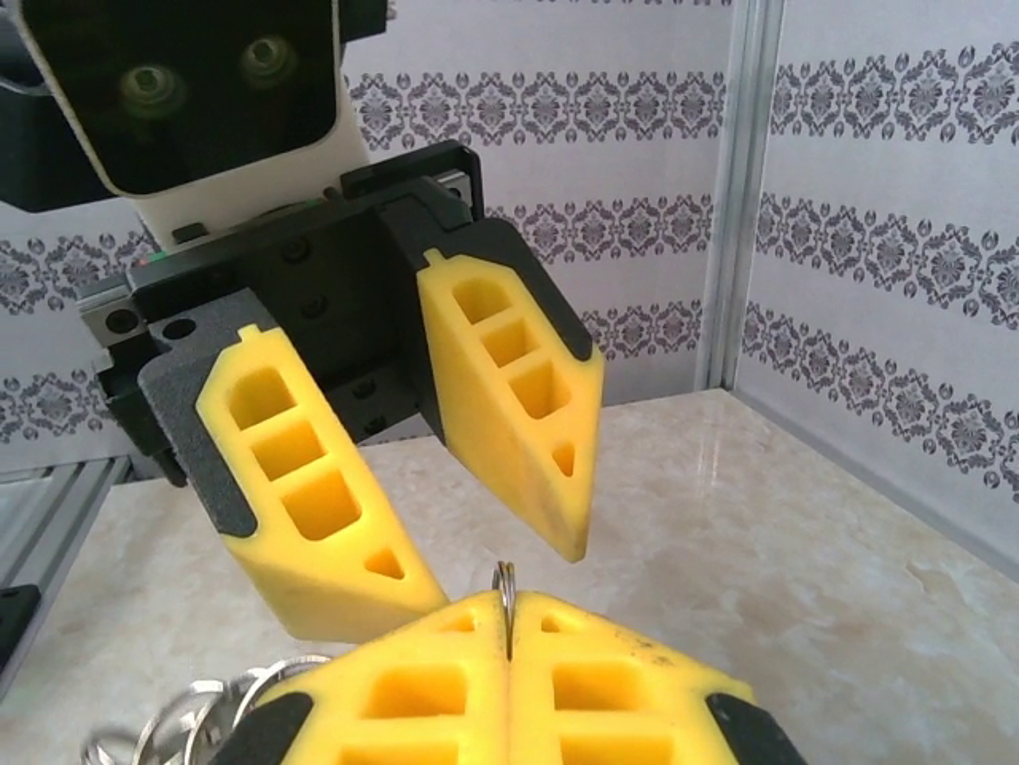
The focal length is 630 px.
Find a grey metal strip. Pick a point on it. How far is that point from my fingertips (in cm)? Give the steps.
Where the fingertips would meet: pixel (514, 626), depth ≈ 9.3 cm
Grey metal strip: pixel (758, 27), depth ≈ 68.6 cm
Ahead = object depth − fingertip depth = 68.6 − 9.3 = 59.3 cm
Right of the fingertips ≈ 27.5 cm
Down from the fingertips ≈ -43.5 cm
Distance = √(ahead² + right² + down²) = √(59.3² + 27.5² + (-43.5)²) = 78.5 cm
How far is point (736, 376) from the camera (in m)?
0.84
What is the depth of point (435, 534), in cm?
54.3
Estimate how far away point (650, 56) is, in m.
0.68
